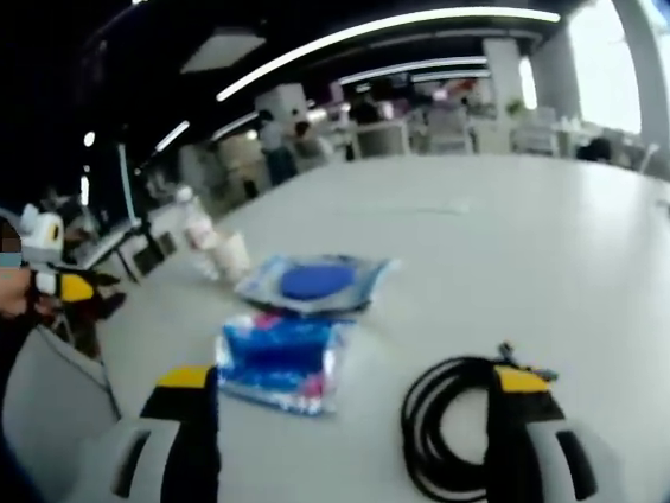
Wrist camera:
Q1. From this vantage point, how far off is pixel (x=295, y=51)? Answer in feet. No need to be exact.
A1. 11

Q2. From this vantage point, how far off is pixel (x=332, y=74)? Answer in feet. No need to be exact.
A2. 15

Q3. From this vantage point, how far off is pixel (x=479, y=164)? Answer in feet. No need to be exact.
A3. 2

